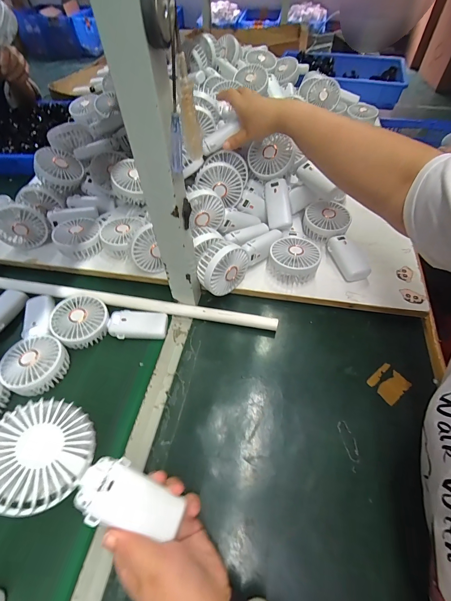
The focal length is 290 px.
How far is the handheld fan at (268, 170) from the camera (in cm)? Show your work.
Endpoints: (276, 133), (270, 229)
Physical size ≈ 18.6 cm
Size in pixels = √((276 - 270)² + (229 - 133)²) = 96 px
Distance = focal length · physical size / size in pixels = 290 · 18.6 / 96 = 56.2 cm
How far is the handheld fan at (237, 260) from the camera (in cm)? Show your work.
Endpoints: (275, 230), (212, 294)
Physical size ≈ 16.1 cm
Size in pixels = √((275 - 212)² + (294 - 230)²) = 90 px
Distance = focal length · physical size / size in pixels = 290 · 16.1 / 90 = 51.9 cm
